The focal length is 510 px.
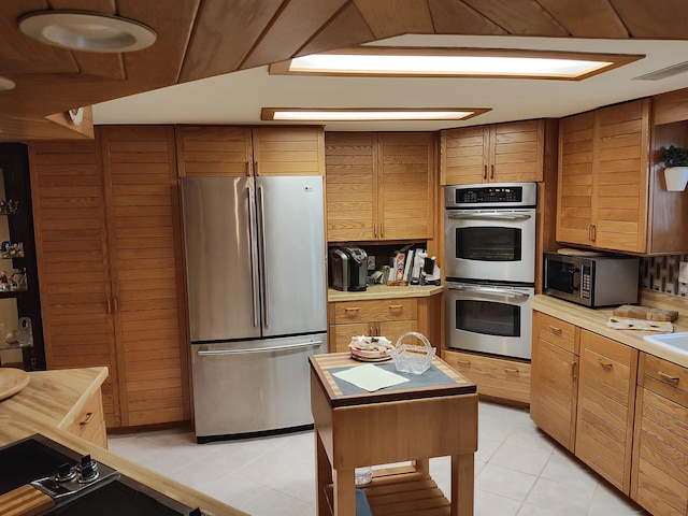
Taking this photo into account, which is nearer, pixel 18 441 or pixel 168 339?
pixel 18 441

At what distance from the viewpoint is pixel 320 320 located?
3.65 metres

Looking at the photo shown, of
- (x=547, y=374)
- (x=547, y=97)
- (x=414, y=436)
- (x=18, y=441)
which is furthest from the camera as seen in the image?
(x=547, y=374)

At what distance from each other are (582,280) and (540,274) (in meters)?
0.47

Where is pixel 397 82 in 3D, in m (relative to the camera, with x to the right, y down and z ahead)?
(0.24, -0.80, 2.33)

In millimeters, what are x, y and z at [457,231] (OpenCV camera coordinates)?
(899, -209, 4066)

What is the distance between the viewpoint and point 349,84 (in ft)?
7.77

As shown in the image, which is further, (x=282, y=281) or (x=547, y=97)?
(x=282, y=281)

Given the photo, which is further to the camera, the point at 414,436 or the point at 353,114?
the point at 353,114

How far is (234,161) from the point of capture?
11.6 ft

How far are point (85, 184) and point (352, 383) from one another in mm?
2439

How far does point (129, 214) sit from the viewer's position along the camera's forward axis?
351 centimetres

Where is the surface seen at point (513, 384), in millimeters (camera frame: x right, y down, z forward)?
(1276, 952, 3867)

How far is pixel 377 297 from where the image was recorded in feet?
12.9

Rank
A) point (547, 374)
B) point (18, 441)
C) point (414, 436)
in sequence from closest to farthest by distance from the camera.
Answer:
point (18, 441)
point (414, 436)
point (547, 374)

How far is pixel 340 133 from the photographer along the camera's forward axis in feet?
13.6

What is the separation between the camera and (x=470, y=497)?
2076mm

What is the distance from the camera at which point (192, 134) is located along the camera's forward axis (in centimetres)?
349

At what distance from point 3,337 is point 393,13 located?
3872mm

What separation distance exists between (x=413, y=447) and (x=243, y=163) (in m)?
2.29

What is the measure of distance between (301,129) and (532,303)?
2.01m

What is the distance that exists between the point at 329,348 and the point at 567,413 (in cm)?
167

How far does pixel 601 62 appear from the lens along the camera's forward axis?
2088 mm
